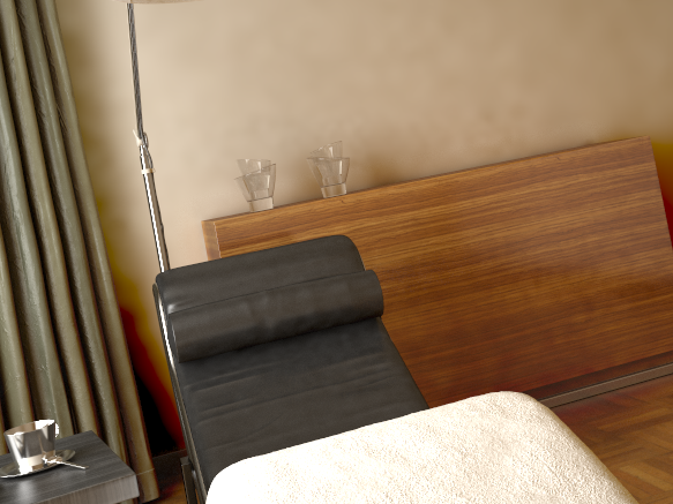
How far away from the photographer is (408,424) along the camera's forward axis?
1.87 metres

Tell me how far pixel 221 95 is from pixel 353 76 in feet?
1.72

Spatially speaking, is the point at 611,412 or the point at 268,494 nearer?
the point at 268,494

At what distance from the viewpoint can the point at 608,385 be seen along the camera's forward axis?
3791mm

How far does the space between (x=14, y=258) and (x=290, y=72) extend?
1246 mm

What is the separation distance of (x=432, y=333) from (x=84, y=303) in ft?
3.86

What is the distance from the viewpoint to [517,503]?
162cm

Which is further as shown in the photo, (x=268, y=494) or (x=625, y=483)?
(x=625, y=483)

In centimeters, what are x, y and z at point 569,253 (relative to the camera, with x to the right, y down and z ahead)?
(86, 1, 373)

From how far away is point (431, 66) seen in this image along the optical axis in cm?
405

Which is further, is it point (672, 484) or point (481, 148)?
point (481, 148)

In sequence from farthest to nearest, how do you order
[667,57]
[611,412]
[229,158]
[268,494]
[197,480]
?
1. [667,57]
2. [229,158]
3. [611,412]
4. [197,480]
5. [268,494]

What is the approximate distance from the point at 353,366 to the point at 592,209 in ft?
4.76

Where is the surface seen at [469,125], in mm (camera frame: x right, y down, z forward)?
(539, -513, 4093)

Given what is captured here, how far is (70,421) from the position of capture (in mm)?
3370

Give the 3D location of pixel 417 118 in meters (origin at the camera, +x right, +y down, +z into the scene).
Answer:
(0.32, -0.53, 4.04)

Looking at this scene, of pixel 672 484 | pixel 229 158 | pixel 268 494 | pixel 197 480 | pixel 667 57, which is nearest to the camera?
pixel 268 494

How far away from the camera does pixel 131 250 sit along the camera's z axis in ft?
12.5

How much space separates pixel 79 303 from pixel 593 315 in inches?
71.4

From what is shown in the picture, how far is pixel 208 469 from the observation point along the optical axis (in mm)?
2440

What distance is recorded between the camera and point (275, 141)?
3913 millimetres

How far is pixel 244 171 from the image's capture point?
3.58m

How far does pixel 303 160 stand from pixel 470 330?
0.92 metres
